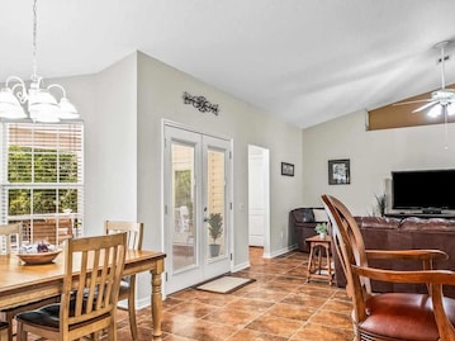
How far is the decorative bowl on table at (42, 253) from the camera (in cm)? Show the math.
Edge pixels: (16, 255), (61, 251)
Physical size: about 29.3 cm
Size in the image = sqrt((61 - 16)^2 + (255 - 251)^2) = 45 px
Focal length: about 380 px
Distance = focal length * physical size / size in the image = 380 * 29.3 / 45 = 247.4 cm
